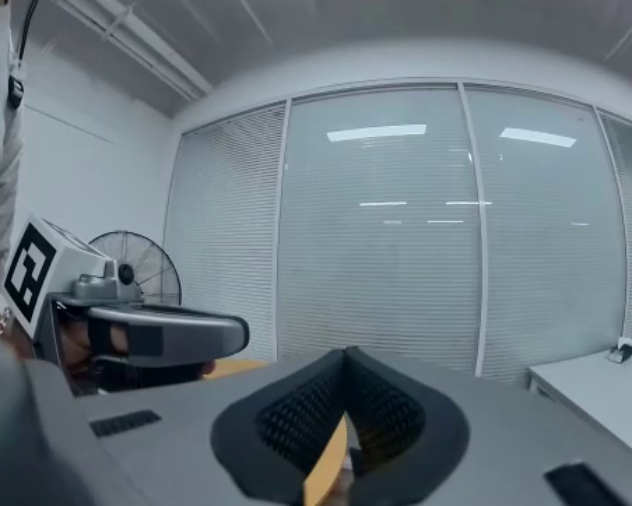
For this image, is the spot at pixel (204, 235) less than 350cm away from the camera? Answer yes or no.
Yes
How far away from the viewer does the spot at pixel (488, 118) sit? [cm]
80.6cm
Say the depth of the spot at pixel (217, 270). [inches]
52.8in
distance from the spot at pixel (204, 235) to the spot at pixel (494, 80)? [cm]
209.0cm
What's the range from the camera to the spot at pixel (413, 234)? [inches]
37.3in
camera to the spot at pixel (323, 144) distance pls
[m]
1.125m
